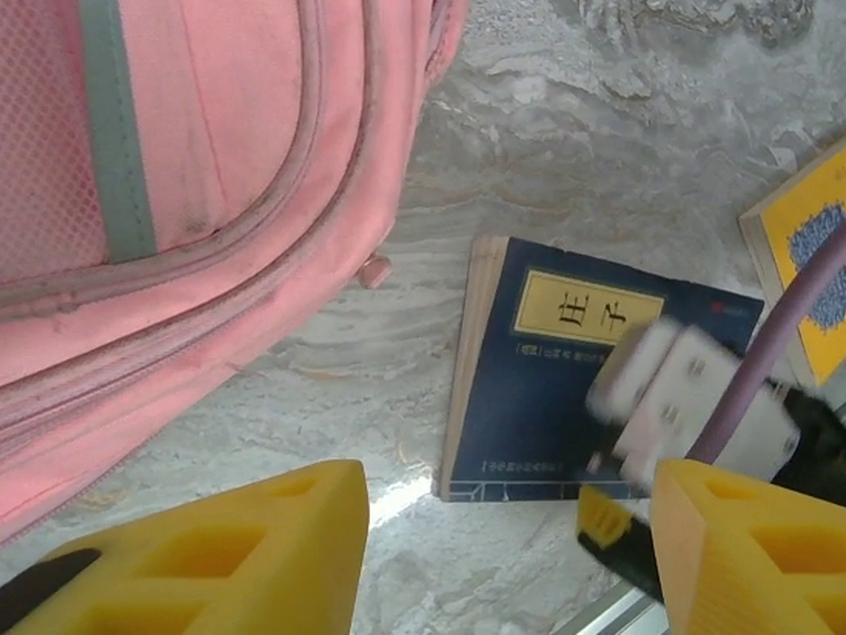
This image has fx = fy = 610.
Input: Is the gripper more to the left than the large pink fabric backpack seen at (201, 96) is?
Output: No.
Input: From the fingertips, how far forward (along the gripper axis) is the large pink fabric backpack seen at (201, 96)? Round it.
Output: ~0.07m.
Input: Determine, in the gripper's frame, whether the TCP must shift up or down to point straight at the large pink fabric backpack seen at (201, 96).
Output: Up.
